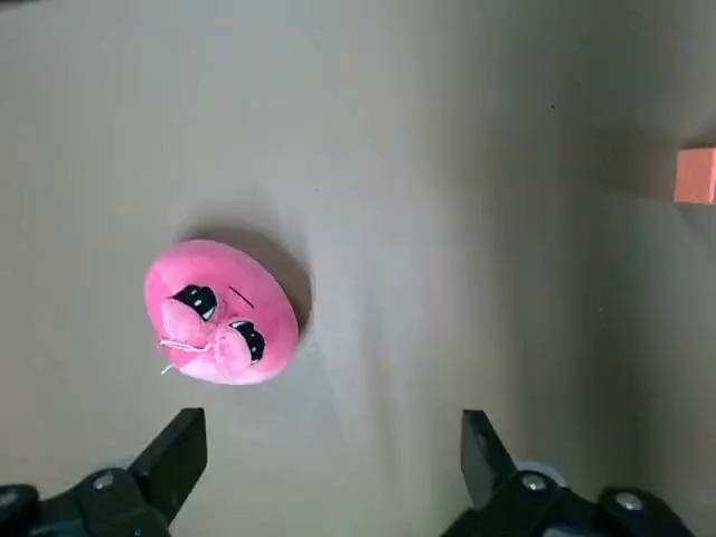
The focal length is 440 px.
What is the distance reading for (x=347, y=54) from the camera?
20.25 inches

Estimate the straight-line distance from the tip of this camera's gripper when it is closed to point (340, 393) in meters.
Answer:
0.465

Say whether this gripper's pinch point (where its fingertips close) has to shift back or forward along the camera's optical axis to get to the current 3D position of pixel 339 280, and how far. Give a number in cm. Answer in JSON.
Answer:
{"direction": "forward", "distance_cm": 41.7}

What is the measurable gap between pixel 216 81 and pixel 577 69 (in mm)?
433

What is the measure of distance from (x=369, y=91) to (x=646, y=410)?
562 mm

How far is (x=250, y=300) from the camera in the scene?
46.2 centimetres

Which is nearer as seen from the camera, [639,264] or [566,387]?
[639,264]

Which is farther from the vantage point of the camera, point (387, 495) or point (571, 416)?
point (387, 495)

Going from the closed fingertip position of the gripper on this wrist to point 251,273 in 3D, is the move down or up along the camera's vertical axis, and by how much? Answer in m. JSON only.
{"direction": "up", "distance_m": 0.052}

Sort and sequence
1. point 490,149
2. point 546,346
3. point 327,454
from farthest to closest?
point 327,454
point 546,346
point 490,149

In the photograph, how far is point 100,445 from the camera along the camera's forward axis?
0.646 m

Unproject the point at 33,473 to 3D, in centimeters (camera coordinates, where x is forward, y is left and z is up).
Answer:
(66.6, 50.5, -30.8)

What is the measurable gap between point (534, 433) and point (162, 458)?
598 mm

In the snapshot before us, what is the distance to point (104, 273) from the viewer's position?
58.9cm

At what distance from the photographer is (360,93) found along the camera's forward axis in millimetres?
523

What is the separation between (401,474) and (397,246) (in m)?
0.335

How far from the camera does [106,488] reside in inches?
3.87

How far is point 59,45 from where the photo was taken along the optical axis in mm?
531

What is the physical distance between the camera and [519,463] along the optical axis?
24.11 inches

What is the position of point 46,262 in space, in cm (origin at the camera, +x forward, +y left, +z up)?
(59.1, 43.1, 1.7)

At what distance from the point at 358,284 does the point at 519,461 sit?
34.3 cm

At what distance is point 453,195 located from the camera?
0.542 m

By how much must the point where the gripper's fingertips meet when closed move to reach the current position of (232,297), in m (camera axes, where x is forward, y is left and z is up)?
(0.291, 0.123, 0.028)

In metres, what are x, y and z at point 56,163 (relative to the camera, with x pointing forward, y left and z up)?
(0.562, 0.397, 0.145)

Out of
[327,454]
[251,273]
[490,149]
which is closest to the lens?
[251,273]

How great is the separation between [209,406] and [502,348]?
0.418 metres

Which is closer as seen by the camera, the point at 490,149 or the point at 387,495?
the point at 490,149
